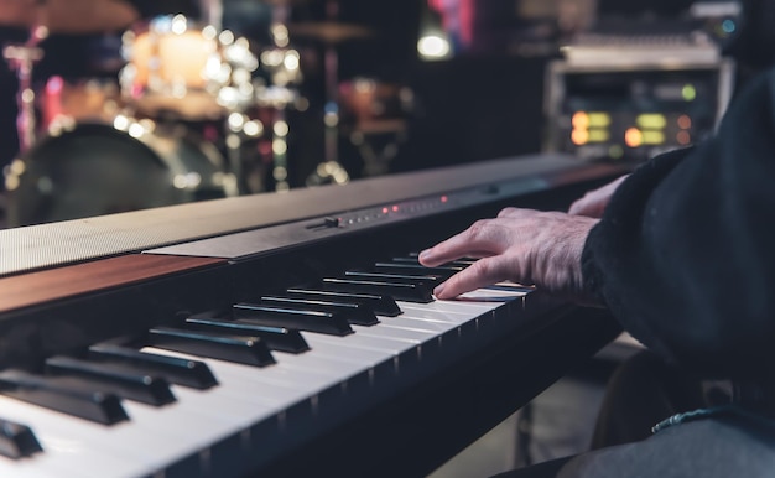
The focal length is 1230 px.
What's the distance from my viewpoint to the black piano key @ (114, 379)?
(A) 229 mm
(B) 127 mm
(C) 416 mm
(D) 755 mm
D
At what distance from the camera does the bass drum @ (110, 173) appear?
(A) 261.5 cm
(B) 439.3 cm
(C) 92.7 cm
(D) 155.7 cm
A
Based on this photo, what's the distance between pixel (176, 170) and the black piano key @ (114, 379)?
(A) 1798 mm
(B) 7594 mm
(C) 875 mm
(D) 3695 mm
A
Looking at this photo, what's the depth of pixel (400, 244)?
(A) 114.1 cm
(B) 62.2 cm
A
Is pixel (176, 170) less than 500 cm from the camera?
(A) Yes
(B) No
A
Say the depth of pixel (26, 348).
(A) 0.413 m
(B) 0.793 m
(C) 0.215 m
B
